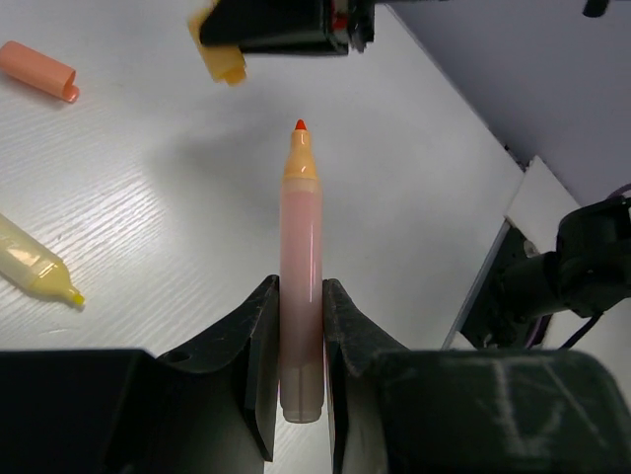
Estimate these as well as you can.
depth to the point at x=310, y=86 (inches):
16.1
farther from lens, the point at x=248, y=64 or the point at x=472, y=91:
point at x=472, y=91
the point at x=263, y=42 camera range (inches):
8.9
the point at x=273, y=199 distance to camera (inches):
13.0
